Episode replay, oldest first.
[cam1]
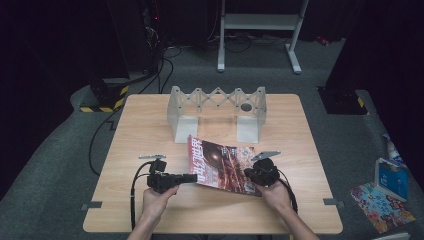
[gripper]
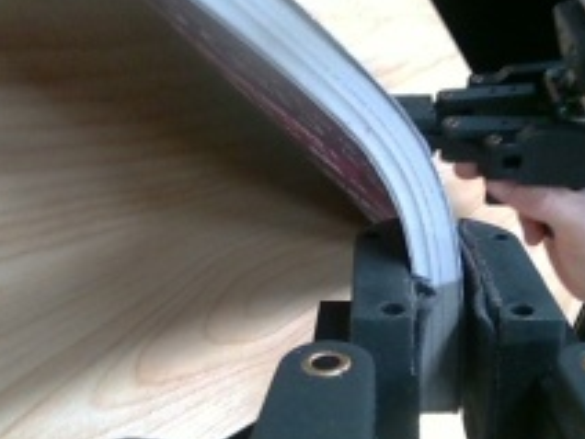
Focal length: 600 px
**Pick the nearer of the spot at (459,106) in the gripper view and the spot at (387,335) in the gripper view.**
the spot at (387,335) in the gripper view

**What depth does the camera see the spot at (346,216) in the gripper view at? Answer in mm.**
around 294 mm

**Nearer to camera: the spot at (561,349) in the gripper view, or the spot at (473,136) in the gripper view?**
the spot at (561,349) in the gripper view

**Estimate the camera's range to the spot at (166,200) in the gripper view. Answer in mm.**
around 221 mm

